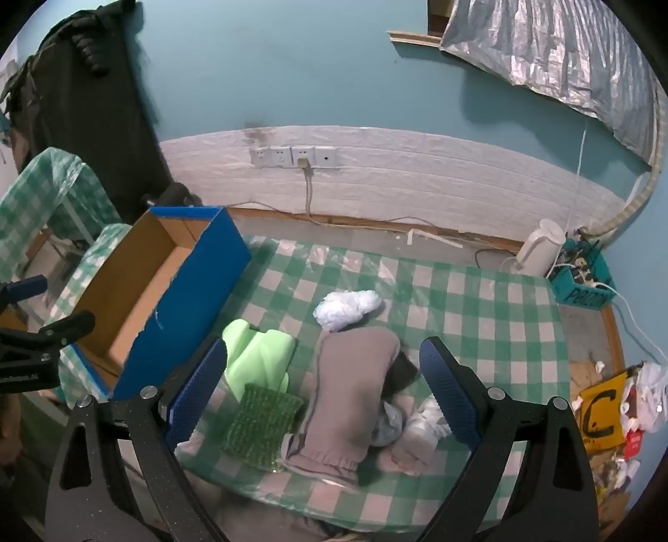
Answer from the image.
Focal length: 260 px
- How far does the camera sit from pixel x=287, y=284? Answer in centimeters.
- It's about 40.8 cm away.
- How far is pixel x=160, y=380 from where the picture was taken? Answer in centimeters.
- Approximately 25.9 cm.
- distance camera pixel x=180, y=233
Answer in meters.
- I'd estimate 0.451 m.
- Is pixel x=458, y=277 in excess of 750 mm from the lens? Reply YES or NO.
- NO
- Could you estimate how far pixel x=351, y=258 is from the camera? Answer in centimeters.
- That's 42.1 cm.
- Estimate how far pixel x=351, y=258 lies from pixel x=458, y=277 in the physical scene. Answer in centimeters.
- Around 18.2 cm.
